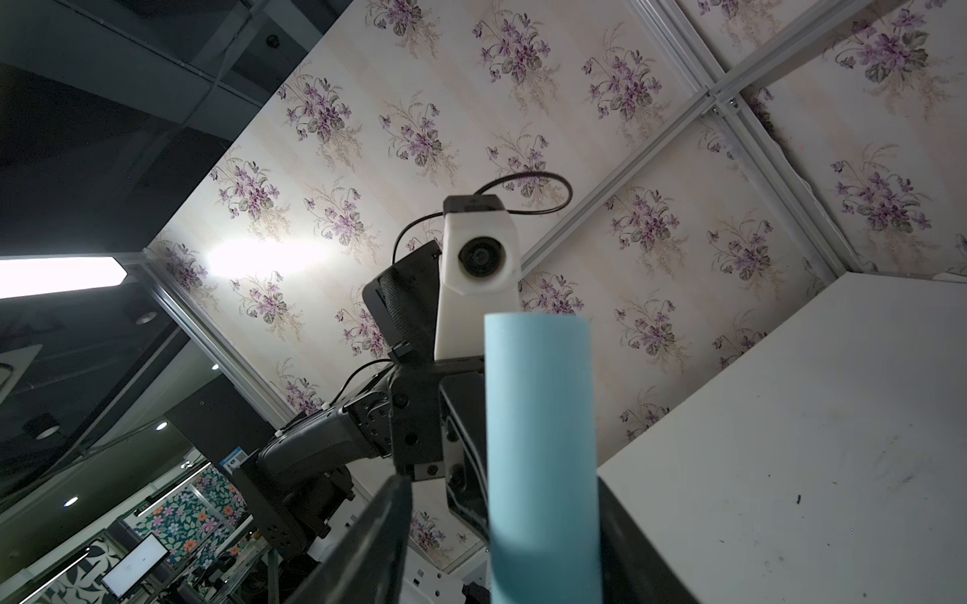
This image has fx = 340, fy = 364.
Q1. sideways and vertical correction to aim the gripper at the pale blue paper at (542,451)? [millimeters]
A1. right: 11 / up: 29

